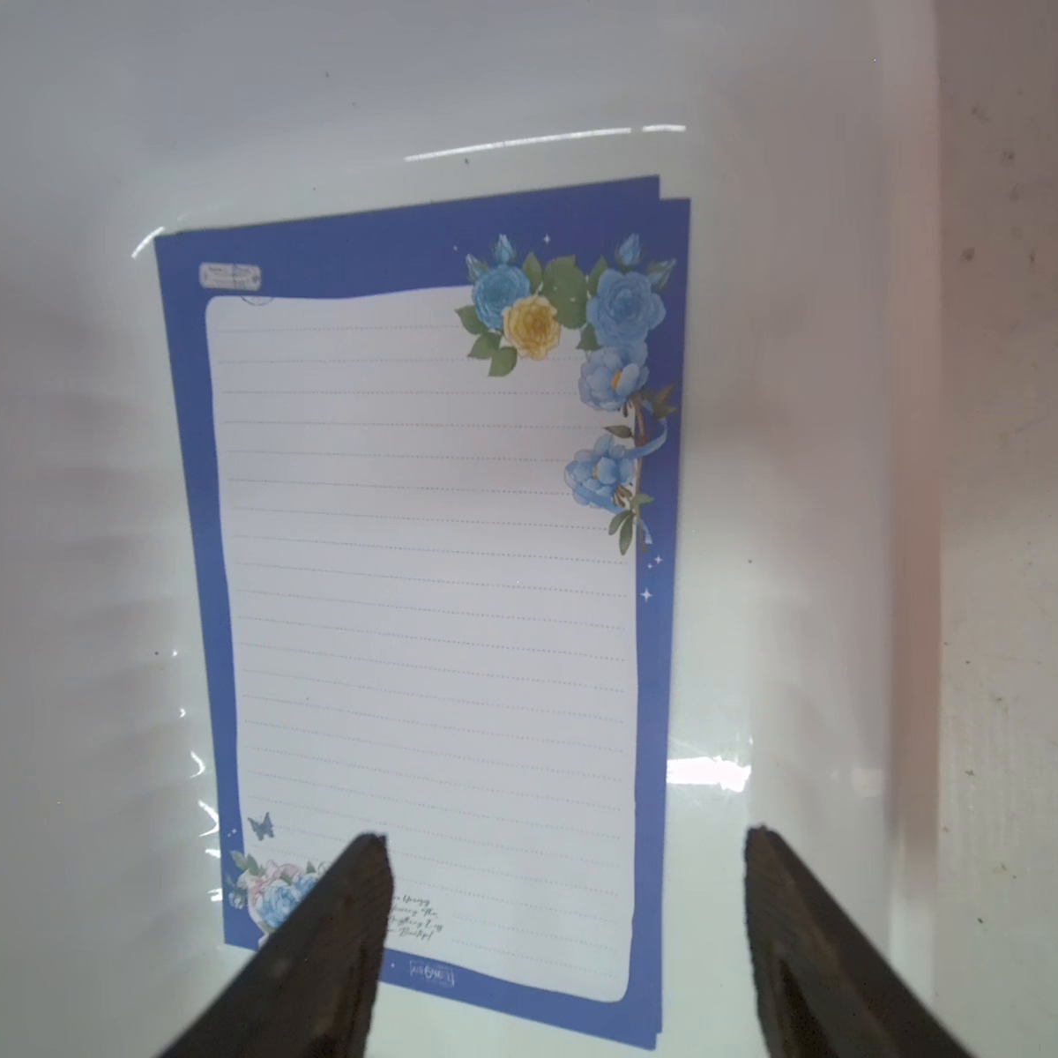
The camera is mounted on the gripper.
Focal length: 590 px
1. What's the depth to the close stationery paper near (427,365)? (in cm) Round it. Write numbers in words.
nineteen centimetres
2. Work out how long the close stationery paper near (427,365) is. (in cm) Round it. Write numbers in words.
twenty-six centimetres
